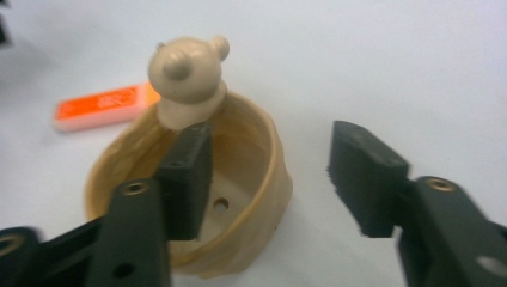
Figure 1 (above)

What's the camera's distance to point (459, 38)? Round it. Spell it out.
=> Twenty-two centimetres
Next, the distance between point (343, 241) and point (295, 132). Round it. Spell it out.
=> Eight centimetres
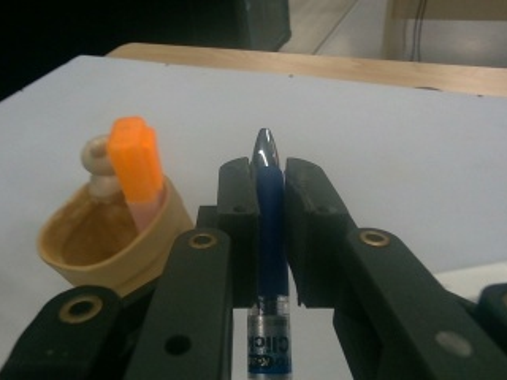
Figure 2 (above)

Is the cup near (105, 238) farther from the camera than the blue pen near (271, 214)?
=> Yes
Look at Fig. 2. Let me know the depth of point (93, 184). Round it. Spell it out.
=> Twenty centimetres
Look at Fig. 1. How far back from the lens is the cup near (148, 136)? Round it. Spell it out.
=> Twelve centimetres
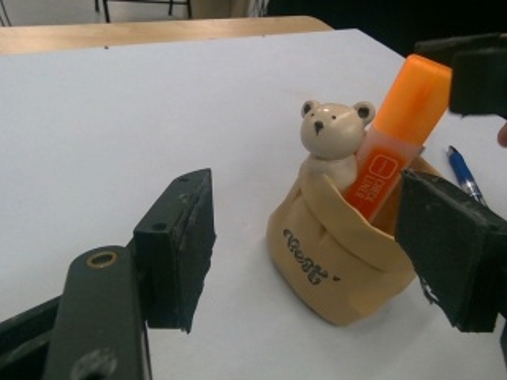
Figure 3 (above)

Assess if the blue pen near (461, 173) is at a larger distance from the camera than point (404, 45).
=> No
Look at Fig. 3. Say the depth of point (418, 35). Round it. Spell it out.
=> One hundred three centimetres
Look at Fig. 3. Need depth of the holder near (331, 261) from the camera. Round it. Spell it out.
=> Sixteen centimetres
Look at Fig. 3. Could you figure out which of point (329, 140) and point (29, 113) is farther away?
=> Point (29, 113)
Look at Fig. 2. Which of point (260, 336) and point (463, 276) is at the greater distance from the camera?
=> Point (463, 276)
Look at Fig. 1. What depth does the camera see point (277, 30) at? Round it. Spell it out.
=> Twenty-four centimetres
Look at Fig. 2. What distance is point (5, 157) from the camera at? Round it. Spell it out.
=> Thirty-nine centimetres
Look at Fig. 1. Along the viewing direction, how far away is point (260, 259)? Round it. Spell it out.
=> Fifteen centimetres
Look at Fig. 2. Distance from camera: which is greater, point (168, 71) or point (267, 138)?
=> Point (168, 71)
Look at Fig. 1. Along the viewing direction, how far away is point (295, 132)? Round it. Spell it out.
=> Nineteen centimetres
